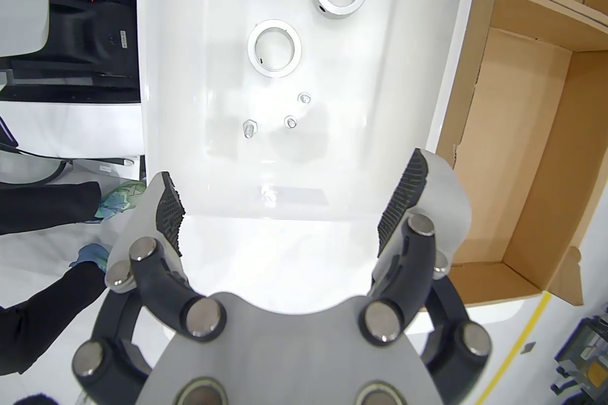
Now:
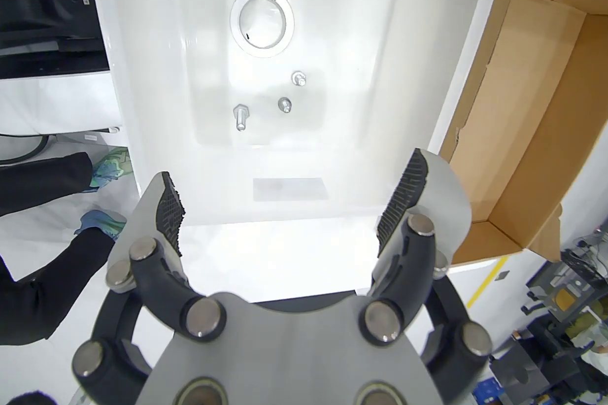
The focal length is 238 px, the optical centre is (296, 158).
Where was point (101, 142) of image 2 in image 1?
[114, 174]
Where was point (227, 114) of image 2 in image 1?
[237, 129]
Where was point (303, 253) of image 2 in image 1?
[302, 287]
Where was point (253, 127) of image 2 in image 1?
[260, 143]
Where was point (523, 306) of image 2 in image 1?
[553, 385]
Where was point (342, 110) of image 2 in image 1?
[344, 132]
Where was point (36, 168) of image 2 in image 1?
[47, 191]
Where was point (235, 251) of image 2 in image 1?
[230, 278]
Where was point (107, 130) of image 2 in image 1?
[122, 161]
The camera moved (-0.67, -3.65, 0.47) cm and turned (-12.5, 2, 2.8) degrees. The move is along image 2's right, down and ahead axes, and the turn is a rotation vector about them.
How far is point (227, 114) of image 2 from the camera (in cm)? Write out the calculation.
Match in image 1: (237, 129)
Lens distortion: small
Without the rotation = (237, 129) rotated by (12.5, -2, -2.8) degrees = (222, 77)
Disparity in y = 77 - 114 = -37 px
Pixels from centre = 77 - 158 = -81 px
Depth = (focal length * move down - pixels from centre * move ahead) / disparity = (238 * (-3.65) - (-81) * 0.47) / (-37) = (-868.7 - (-38.07)) / (-37) = -830.63 / (-37) = 22.4 cm
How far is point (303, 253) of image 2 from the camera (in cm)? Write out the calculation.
Match in image 1: (302, 287)
Lens distortion: small
Without the rotation = (302, 287) rotated by (12.5, -2, -2.8) degrees = (298, 226)
Disparity in y = 226 - 253 = -27 px
Pixels from centre = 226 - 158 = 68 px
Depth = (focal length * move down - pixels from centre * move ahead) / disparity = (238 * (-3.65) - 68 * 0.47) / (-27) = (-868.7 - 31.96) / (-27) = -900.66 / (-27) = 33.4 cm
